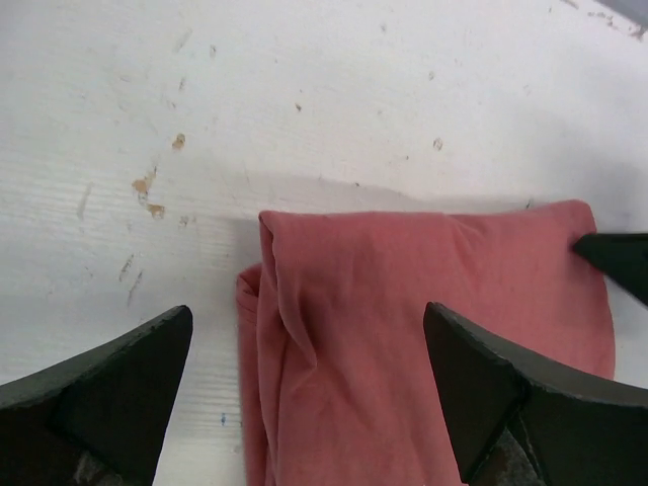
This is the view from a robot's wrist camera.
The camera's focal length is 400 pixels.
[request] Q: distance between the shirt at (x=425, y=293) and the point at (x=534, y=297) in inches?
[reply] Somewhere around 3.4 inches.
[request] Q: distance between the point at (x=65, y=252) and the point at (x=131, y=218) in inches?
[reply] Somewhere around 1.3 inches.
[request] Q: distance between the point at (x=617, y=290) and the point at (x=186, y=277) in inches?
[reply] Somewhere around 13.3 inches.
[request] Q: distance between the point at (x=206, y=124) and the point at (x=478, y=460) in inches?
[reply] Somewhere around 7.7 inches.
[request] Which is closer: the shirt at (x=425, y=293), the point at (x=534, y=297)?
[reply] the shirt at (x=425, y=293)
